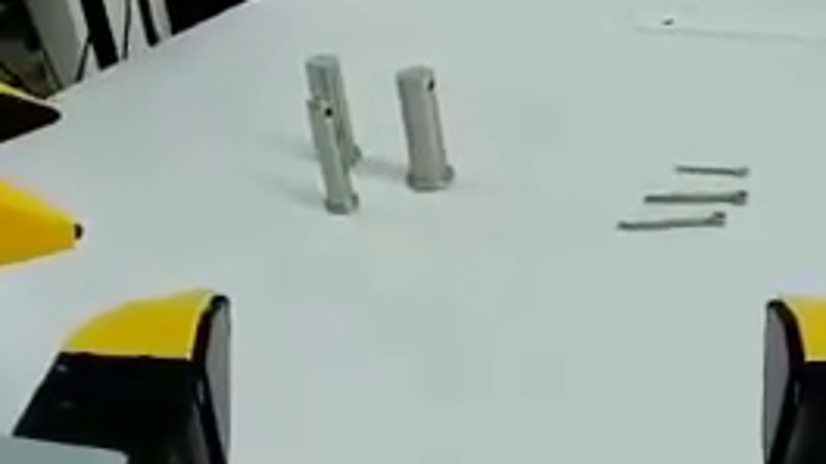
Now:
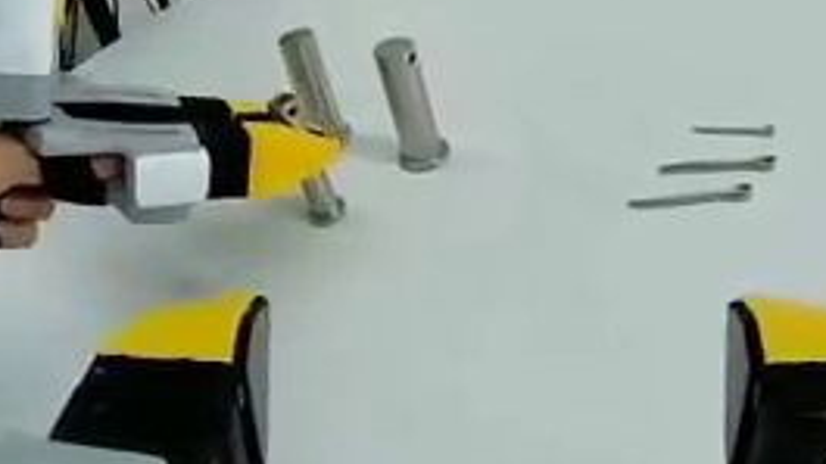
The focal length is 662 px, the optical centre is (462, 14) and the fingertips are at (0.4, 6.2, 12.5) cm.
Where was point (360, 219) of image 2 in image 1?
[366, 232]
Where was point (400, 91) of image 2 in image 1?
[416, 116]
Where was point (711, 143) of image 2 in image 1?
[691, 180]
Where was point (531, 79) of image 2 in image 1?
[529, 120]
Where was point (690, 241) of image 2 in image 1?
[671, 262]
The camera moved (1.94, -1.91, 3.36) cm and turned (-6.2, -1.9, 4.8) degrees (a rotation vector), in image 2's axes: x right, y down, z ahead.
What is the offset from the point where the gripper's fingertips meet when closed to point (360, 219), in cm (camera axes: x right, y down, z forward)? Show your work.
Same point in image 1: (366, 232)
Lens distortion: small
Corrected for the turn = (366, 232) rotated by (6.2, 1.9, -4.8) degrees = (406, 160)
Disparity in y = 160 - 219 = -59 px
Pixels from centre = 160 - 14 = 146 px
Depth = (focal length · move down - pixels from centre · move ahead) / disparity = (662 · (-1.91) - 146 · 3.36) / (-59) = (-1264.42 - 490.56) / (-59) = -1754.98 / (-59) = 29.7 cm
Right of the camera ≈ -4.8 cm
Down from the camera ≈ 9.6 cm
Offset = (right, down, depth) - fingertips = (-4.8, 9.6, 29.7) - (0.4, 6.2, 12.5) = (-5.2, 3.4, 17.2) cm
Is that point where the fingertips would close? no
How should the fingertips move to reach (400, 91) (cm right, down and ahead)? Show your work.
Same point in image 1: (416, 116)
Lens distortion: small
Corrected for the turn = (416, 116) rotated by (6.2, 1.9, -4.8) degrees = (444, 46)
Disparity in y = 46 - 91 = -45 px
Pixels from centre = 46 - 14 = 32 px
Depth = (focal length · move down - pixels from centre · move ahead) / disparity = (662 · (-1.91) - 32 · 3.36) / (-45) = (-1264.42 - 107.52) / (-45) = -1371.94 / (-45) = 30.5 cm
Right of the camera = (x - centre x) · depth / focal length = (400 - 462) · 30.5 / 662 = -2.9 cm
Down from the camera = (y - centre y) · depth / focal length = (91 - 14) · 30.5 / 662 = 3.5 cm
Offset = (right, down, depth) - fingertips = (-2.9, 3.5, 30.5) - (0.4, 6.2, 12.5) = (-3.3, -2.7, 18.0) cm
Is that point where the fingertips would close? no
